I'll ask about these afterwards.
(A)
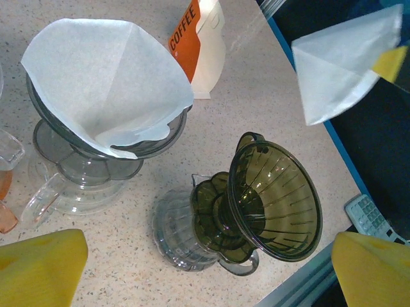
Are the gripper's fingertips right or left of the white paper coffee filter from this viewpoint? right
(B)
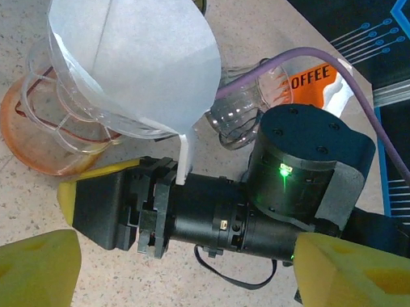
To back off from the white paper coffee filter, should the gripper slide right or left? right
